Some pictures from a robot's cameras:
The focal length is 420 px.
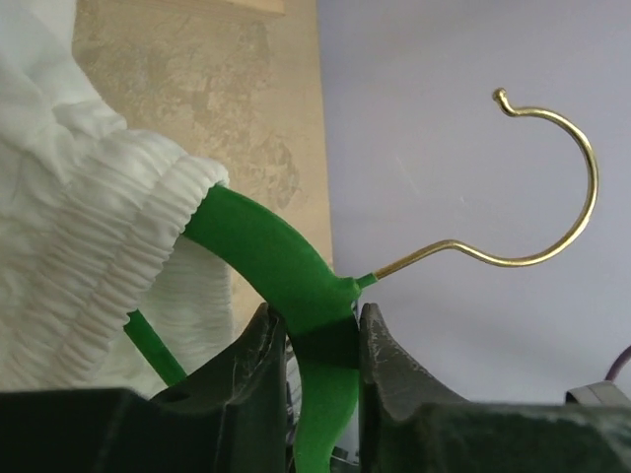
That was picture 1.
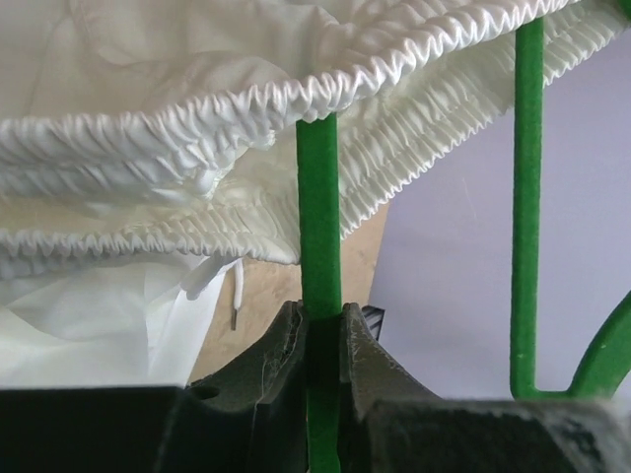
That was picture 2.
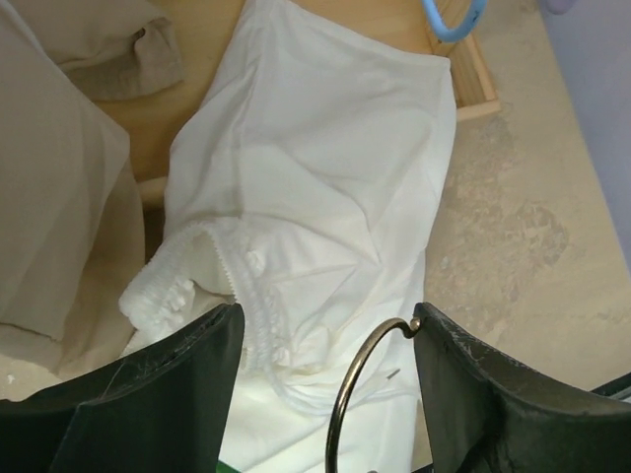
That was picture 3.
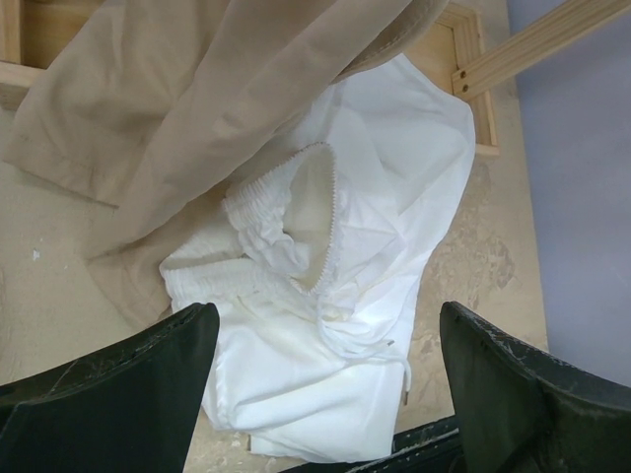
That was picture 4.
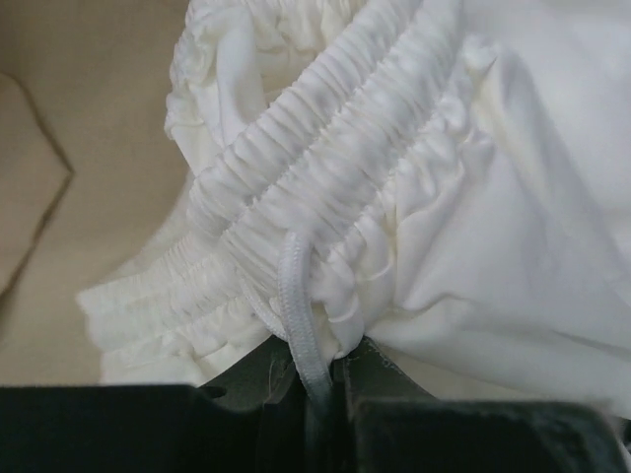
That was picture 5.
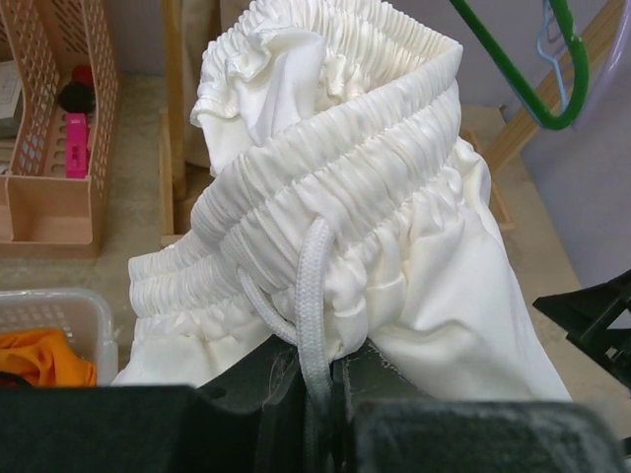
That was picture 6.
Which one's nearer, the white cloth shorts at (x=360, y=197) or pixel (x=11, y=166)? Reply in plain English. Pretty sure it's the white cloth shorts at (x=360, y=197).
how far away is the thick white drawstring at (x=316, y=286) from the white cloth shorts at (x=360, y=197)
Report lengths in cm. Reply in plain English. About 2.3 centimetres.
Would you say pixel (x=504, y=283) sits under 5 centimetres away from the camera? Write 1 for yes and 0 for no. 0
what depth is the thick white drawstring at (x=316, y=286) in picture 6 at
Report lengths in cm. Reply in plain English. Estimated at 9.1 centimetres.
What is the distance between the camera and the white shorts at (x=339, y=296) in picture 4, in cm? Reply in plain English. It's roughly 42.8 centimetres from the lens.
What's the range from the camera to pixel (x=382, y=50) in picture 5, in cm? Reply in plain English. Maybe 11.0 centimetres.
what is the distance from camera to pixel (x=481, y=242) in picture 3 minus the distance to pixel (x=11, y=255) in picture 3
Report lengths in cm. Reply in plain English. Just about 30.6 centimetres.
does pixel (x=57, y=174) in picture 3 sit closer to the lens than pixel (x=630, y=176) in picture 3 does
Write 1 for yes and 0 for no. 1
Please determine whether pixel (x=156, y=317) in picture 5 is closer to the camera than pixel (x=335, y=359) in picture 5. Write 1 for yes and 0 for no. 0
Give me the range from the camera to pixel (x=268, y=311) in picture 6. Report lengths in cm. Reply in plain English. That's 10.2 centimetres.
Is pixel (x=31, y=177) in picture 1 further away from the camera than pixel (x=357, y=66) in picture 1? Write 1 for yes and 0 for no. 0
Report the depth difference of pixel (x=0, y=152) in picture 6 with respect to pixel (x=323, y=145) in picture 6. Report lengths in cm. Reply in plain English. About 51.0 centimetres further away.
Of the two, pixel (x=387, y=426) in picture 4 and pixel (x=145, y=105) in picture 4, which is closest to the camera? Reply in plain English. It's pixel (x=145, y=105) in picture 4.
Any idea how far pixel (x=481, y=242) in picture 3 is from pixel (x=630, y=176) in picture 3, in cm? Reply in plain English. Close to 24.6 centimetres.
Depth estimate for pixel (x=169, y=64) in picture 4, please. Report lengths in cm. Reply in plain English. I'd estimate 36.3 centimetres.
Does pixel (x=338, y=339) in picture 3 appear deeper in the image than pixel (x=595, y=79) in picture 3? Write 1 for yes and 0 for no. 0
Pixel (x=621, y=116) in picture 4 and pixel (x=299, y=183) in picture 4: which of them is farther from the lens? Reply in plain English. Pixel (x=621, y=116) in picture 4.
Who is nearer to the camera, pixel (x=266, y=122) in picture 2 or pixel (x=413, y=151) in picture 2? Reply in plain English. That's pixel (x=266, y=122) in picture 2.
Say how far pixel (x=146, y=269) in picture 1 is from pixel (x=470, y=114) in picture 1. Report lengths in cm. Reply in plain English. Around 48.7 centimetres.
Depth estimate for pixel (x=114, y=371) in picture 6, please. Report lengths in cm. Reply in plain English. The camera is 42.2 centimetres from pixel (x=114, y=371) in picture 6.
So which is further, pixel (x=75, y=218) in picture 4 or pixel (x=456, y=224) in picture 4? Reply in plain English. Pixel (x=456, y=224) in picture 4 is the more distant one.
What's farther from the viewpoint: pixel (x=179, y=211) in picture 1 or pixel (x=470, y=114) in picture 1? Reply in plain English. Pixel (x=470, y=114) in picture 1 is the more distant one.
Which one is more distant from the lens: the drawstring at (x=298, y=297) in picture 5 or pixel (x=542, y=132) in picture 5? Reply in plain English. That would be pixel (x=542, y=132) in picture 5.
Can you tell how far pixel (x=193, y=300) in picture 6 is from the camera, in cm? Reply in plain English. It's about 13.2 centimetres away.
